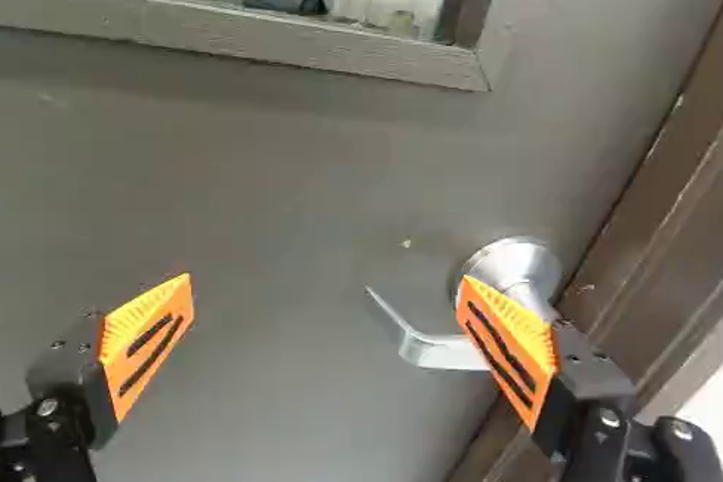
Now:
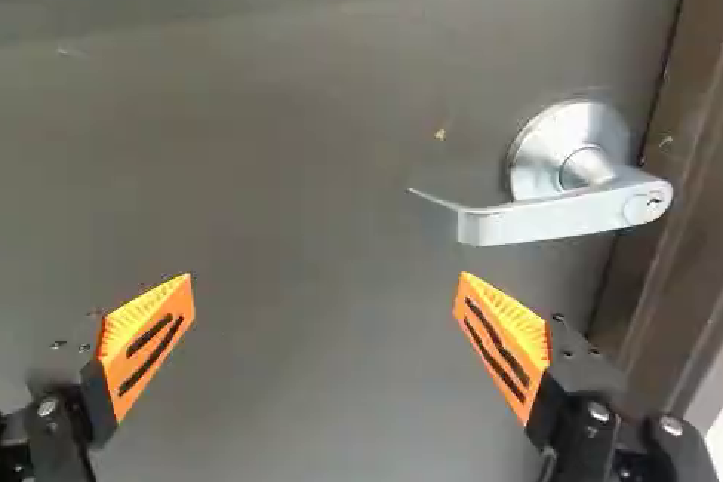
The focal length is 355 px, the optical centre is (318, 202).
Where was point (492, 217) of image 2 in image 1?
[433, 346]
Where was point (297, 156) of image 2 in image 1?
[269, 238]
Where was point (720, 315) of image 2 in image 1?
hidden
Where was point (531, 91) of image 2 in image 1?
[491, 224]
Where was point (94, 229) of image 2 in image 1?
[41, 264]
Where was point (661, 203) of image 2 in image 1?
hidden
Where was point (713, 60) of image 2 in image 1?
[643, 241]
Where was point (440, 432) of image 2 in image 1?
[343, 478]
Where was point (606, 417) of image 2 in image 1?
on the gripper
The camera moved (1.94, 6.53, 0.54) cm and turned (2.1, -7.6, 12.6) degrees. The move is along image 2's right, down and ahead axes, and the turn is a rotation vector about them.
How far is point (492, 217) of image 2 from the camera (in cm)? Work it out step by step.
Same point in image 1: (433, 346)
Lens distortion: small
Without the rotation = (433, 346) rotated by (-2.1, 7.6, -12.6) degrees = (523, 334)
Parallax in y = 334 - 217 = 117 px
Pixels from centre = 334 - 202 = 132 px
Depth = (focal length * move down - pixels from centre * move ahead) / parallax = (355 * 6.53 - 132 * 0.54) / 117 = (2318.15 - 71.28) / 117 = 2246.87 / 117 = 19.2 cm
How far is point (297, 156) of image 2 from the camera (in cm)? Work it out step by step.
Same point in image 1: (269, 238)
Lens distortion: small
Without the rotation = (269, 238) rotated by (-2.1, 7.6, -12.6) degrees = (326, 255)
Parallax in y = 255 - 156 = 99 px
Pixels from centre = 255 - 202 = 53 px
Depth = (focal length * move down - pixels from centre * move ahead) / parallax = (355 * 6.53 - 53 * 0.54) / 99 = (2318.15 - 28.62) / 99 = 2289.53 / 99 = 23.1 cm
